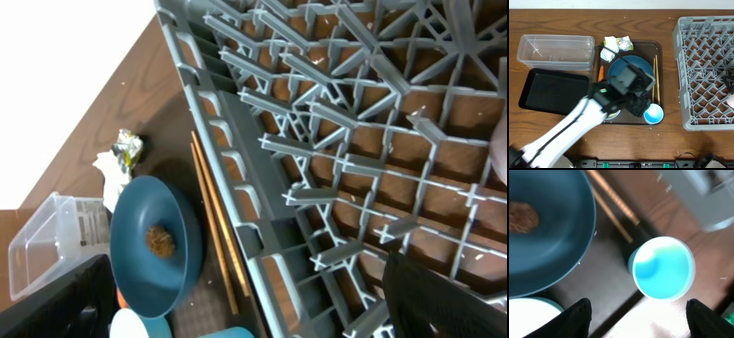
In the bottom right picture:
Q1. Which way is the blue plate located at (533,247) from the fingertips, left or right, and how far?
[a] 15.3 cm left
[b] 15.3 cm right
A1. [a] 15.3 cm left

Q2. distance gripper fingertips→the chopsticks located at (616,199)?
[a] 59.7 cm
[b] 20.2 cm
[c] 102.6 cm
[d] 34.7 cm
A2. [b] 20.2 cm

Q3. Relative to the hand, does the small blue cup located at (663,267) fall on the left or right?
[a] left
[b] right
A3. [b] right

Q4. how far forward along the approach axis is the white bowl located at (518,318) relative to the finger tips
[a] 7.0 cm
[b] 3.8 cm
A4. [a] 7.0 cm

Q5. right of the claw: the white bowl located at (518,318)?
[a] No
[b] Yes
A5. [a] No

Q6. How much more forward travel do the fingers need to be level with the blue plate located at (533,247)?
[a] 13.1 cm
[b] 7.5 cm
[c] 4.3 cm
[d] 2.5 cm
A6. [a] 13.1 cm

